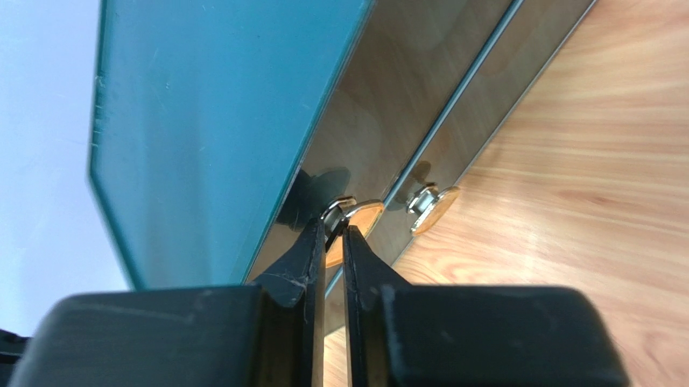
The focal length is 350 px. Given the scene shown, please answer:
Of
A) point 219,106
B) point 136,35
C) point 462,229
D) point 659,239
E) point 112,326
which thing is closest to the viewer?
point 112,326

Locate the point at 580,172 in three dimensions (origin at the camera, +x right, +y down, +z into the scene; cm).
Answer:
(13.6, -1.1, 19.4)

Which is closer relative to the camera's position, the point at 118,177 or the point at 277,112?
the point at 277,112

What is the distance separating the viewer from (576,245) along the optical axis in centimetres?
19.9

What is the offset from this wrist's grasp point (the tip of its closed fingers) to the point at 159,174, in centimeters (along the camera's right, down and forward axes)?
(-10.1, -2.7, 4.4)

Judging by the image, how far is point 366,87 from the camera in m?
0.112

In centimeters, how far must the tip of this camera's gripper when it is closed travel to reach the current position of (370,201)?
1.9

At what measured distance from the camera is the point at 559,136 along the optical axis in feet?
0.654

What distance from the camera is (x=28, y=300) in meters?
0.457

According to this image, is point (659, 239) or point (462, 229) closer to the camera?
point (659, 239)

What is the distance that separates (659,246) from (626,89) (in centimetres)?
8.2

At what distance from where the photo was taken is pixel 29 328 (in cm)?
47.0

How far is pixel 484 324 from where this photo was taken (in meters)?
0.032

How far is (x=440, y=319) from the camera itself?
33 millimetres

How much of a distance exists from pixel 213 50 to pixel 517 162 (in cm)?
18.4

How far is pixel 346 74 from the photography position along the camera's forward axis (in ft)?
0.337

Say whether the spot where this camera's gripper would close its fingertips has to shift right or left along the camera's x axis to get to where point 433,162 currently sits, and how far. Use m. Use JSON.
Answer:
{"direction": "right", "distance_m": 0.050}

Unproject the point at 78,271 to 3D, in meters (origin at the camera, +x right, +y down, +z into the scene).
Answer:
(-0.362, 0.109, 0.476)

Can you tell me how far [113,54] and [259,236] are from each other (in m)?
0.201

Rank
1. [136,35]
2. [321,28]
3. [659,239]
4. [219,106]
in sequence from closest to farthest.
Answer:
1. [321,28]
2. [219,106]
3. [659,239]
4. [136,35]

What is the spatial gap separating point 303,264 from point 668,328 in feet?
0.658

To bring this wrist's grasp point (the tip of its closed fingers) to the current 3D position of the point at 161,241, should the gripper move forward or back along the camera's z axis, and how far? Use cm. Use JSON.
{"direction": "forward", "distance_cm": 4.9}

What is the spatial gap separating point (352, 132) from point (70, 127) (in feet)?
1.505

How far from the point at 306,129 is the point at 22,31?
1.539 ft

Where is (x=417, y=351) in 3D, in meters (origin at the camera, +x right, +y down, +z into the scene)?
(0.007, 0.014, 0.031)

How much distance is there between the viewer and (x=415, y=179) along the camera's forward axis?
180 mm
